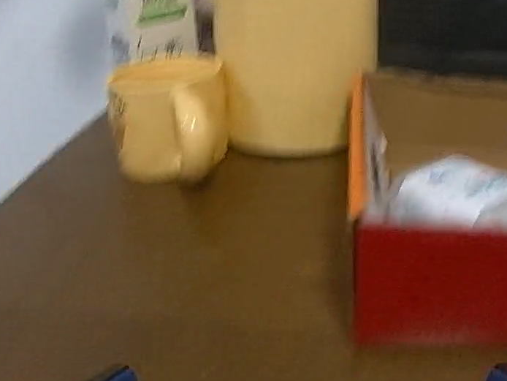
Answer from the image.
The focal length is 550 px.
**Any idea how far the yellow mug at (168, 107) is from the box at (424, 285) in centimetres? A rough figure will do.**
24

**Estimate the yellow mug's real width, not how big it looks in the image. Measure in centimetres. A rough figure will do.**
9

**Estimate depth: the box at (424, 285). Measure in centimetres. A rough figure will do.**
22

